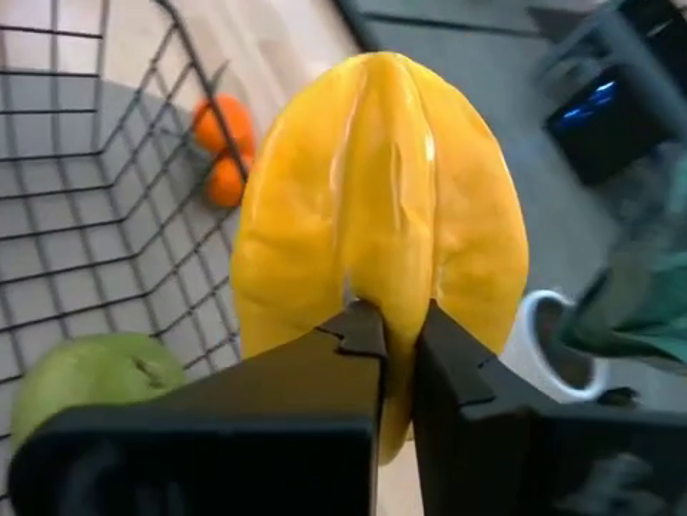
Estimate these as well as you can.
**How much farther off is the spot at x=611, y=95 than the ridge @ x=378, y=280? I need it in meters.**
2.333

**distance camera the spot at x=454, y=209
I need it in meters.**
0.105

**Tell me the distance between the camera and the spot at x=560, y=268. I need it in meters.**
2.075

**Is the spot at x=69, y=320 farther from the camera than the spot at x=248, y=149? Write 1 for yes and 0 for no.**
0

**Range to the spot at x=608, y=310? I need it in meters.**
0.328

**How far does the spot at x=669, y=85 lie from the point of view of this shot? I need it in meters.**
2.340

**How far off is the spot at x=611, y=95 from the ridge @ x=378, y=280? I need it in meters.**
2.841

